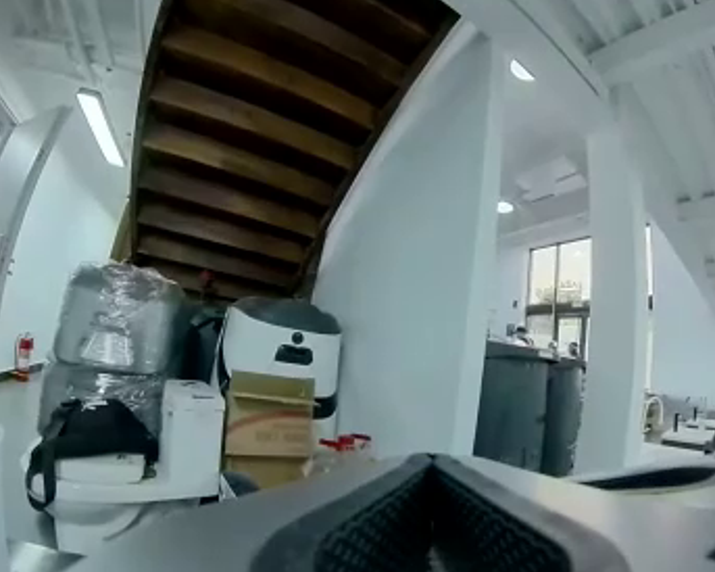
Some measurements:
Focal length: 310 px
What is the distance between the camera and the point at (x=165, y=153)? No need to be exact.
1.7 meters
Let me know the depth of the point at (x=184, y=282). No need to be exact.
2.3 meters
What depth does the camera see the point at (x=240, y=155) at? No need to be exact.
1.8 meters
